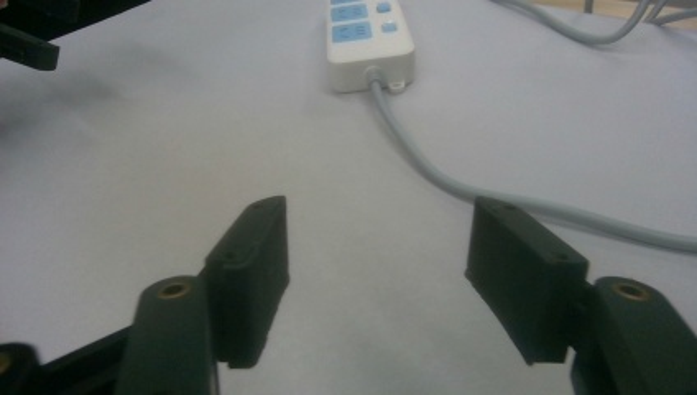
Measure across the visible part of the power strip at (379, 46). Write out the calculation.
True size ≈ 7.1 cm
Edge pixels: (327, 46), (413, 46)
Size in pixels = 413 - 327 = 86 px
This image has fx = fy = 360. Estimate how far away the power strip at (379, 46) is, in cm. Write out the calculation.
Distance = focal length · true size / size in pixels = 360 · 7.1 / 86 = 29.7 cm
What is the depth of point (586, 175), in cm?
21.9
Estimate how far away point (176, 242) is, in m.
0.22
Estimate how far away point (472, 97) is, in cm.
28.1
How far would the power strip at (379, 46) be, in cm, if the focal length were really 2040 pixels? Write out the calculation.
Distance = focal length · true size / size in pixels = 2040 · 7.1 / 86 = 168.4 cm
